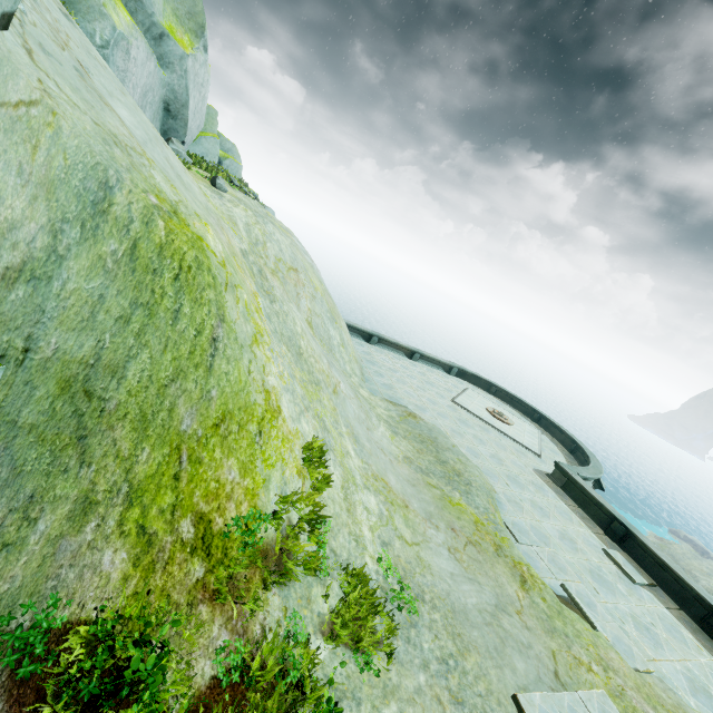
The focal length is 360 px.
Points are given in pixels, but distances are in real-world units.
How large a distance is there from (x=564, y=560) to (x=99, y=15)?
21370 millimetres

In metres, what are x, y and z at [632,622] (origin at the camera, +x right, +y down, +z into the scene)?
(7.96, 7.67, 10.29)

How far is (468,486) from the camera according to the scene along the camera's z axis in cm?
1198

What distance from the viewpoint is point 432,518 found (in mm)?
9352

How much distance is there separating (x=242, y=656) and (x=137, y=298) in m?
4.37

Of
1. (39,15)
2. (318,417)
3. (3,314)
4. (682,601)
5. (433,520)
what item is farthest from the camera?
(682,601)

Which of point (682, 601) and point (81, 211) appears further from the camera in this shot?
point (682, 601)

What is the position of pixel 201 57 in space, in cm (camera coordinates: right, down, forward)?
(-677, -1303, 1552)

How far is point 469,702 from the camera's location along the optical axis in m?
5.52

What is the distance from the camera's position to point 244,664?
13.8 ft

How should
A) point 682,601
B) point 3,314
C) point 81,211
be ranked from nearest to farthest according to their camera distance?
1. point 3,314
2. point 81,211
3. point 682,601

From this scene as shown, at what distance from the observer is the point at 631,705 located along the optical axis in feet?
22.6

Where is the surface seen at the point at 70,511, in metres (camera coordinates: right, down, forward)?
(-2.84, 1.54, 3.54)

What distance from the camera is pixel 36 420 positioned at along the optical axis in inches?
137

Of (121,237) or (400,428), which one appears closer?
(121,237)

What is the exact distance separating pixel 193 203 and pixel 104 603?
551 cm

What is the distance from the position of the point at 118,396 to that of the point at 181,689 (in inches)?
115

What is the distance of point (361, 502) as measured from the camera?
768 cm

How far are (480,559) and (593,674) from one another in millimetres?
2719

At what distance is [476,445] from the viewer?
17.2 meters

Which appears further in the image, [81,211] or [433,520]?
[433,520]

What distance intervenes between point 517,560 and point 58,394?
420 inches

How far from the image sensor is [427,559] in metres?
7.89
